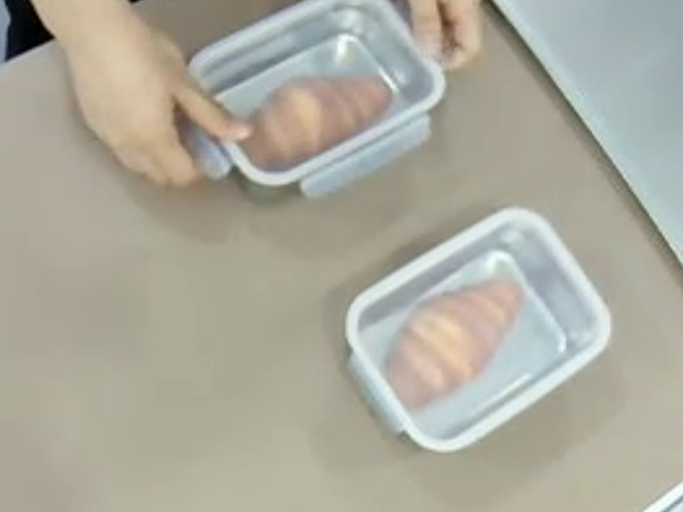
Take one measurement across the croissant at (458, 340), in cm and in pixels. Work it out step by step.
True size ≈ 6.7 cm
Edges: (422, 304), (485, 367)
Size in pixels = √((485 - 422)² + (367 - 304)²) = 89 px
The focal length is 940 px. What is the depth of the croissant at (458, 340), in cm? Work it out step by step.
Distance = focal length × true size / size in pixels = 940 × 6.7 / 89 = 70.8 cm
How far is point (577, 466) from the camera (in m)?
0.726
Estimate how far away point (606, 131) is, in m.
0.803
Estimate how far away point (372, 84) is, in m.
0.764
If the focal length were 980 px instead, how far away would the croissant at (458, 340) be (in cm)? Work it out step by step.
Distance = focal length × true size / size in pixels = 980 × 6.7 / 89 = 73.8 cm
